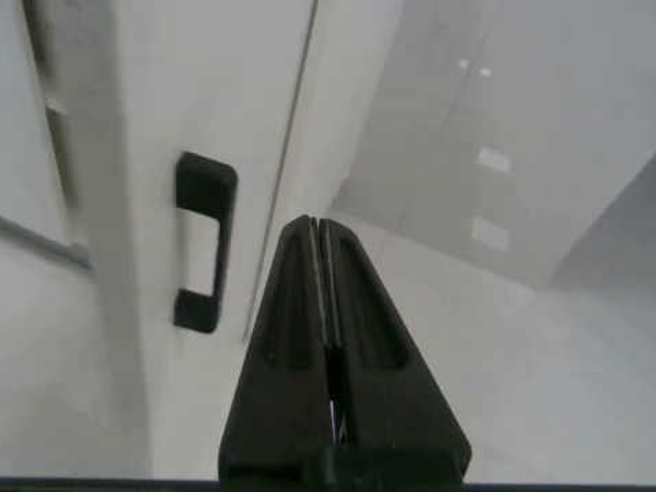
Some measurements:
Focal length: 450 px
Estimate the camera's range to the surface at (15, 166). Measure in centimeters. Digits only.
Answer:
65.7
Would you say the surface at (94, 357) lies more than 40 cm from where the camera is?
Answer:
Yes
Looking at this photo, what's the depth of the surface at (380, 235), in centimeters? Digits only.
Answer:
121.1
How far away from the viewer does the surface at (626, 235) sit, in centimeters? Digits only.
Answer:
164.0
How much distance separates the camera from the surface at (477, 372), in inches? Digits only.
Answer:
39.9
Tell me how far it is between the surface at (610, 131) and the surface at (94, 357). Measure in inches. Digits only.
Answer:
42.6
